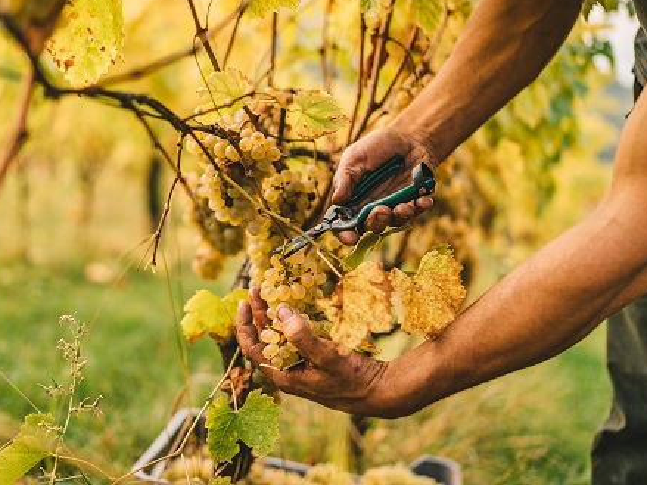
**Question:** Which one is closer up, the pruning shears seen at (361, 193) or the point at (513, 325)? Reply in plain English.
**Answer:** The point at (513, 325).

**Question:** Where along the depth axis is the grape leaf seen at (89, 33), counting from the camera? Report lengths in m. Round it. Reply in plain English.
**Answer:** Maybe 1.10 m.

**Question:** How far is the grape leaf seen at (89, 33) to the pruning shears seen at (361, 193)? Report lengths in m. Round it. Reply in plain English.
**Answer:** approx 0.31 m

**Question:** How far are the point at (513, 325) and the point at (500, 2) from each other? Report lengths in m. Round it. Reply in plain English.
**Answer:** Best guess: 0.46 m.

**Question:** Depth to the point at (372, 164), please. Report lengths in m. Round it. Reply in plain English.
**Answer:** Around 1.22 m.

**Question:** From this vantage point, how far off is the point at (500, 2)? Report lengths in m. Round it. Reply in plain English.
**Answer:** 1.34 m from the camera.

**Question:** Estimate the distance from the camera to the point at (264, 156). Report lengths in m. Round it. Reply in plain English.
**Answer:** The point at (264, 156) sits about 1.14 m away.

